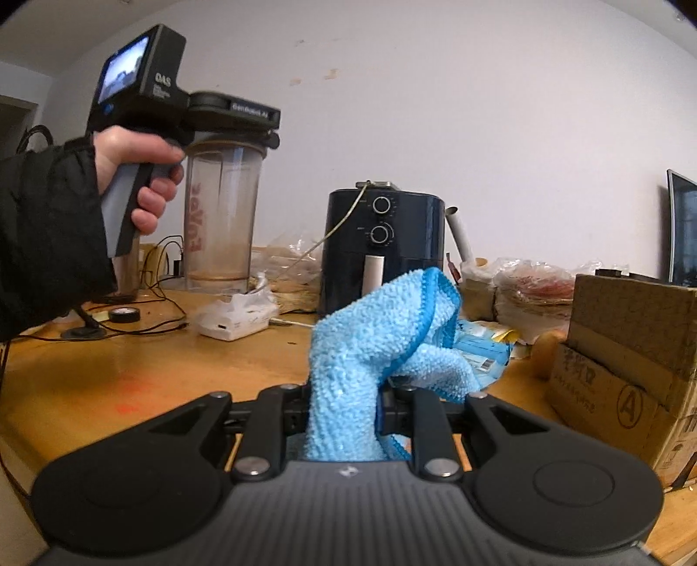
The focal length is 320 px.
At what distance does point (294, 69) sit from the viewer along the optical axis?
1.033m

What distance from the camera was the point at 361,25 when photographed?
3.141 ft

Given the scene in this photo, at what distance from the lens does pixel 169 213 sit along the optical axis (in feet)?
3.896

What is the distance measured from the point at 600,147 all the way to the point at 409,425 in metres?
1.343

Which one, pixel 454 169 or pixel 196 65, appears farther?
pixel 196 65

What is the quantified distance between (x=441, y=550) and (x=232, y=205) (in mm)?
319

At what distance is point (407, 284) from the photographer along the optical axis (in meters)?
0.111

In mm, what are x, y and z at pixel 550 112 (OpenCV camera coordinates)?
(752, -670, 871)

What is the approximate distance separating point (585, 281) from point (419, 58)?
1.072m

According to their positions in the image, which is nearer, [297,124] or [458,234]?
[458,234]

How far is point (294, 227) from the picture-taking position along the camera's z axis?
1.103 m

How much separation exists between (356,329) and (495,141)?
3.665 ft

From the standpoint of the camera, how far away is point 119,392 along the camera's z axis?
0.283 meters

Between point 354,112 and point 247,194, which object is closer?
point 247,194

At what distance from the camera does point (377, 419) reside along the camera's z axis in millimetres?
93

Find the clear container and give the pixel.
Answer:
(220, 213)

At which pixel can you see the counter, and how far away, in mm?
[131, 361], 371 mm

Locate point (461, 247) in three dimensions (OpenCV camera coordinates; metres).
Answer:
(0.278, -0.115, 0.742)

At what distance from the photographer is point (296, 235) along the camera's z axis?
3.058ft

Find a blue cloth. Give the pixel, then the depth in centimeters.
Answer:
(375, 348), 9.7 centimeters
